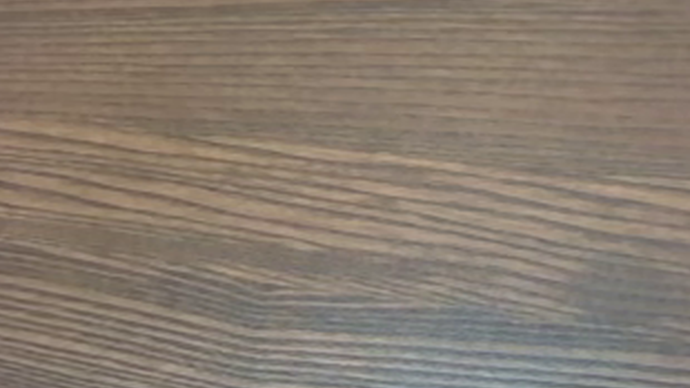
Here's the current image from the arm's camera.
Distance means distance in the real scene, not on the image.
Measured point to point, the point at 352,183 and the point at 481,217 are 5 centimeters apart.
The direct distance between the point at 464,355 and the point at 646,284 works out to 7 centimeters.
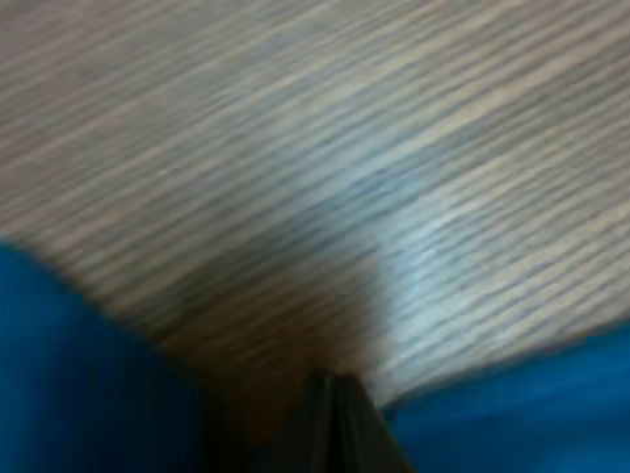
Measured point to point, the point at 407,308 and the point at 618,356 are 5 centimeters apart.
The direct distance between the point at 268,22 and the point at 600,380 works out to 13 centimeters.
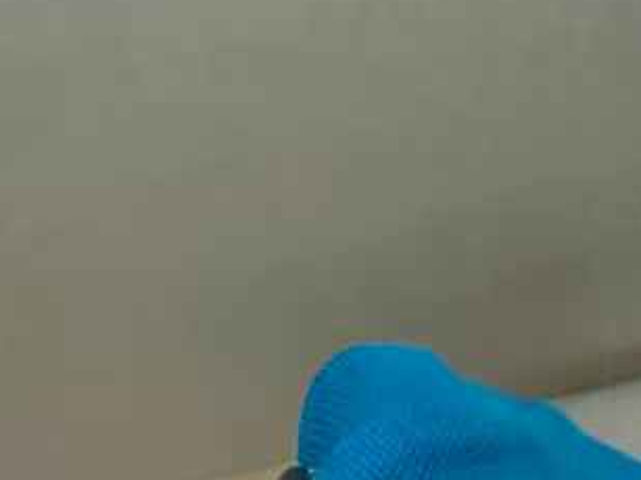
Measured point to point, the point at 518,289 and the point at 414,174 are 16 centimeters apart.
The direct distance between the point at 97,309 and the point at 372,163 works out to 26 centimeters.
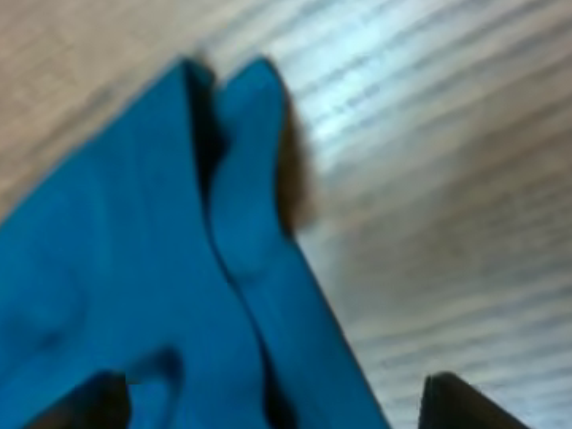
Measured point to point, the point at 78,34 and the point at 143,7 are 3 centimeters apart.
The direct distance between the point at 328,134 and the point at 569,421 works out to 13 centimeters.
